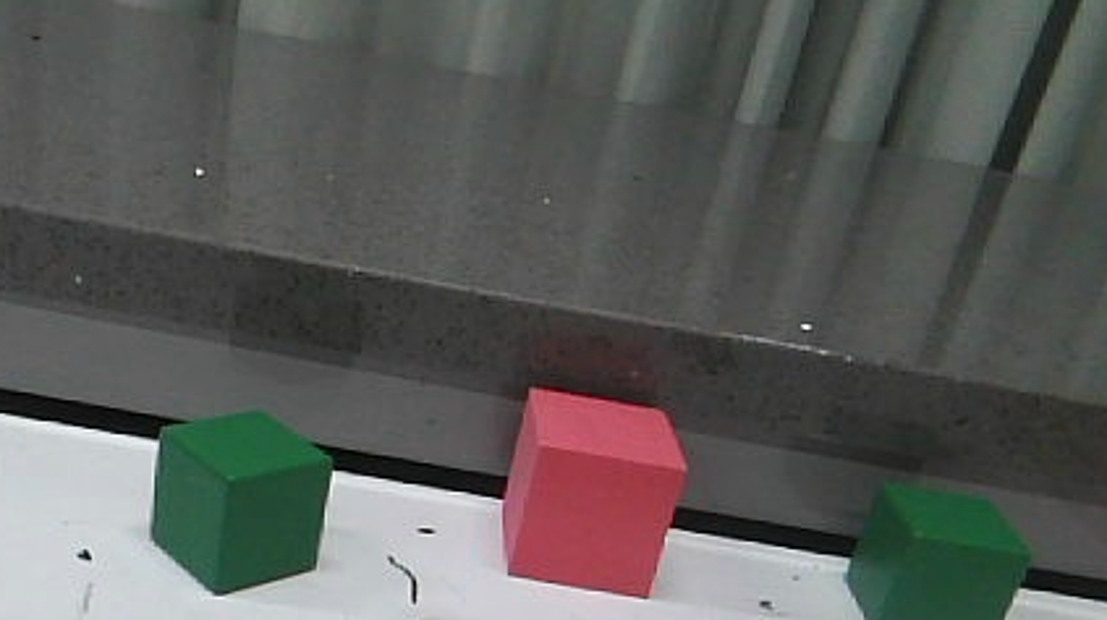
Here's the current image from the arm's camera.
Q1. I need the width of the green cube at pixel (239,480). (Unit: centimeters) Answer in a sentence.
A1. Measured across, the green cube at pixel (239,480) comes to 6.3 centimeters.

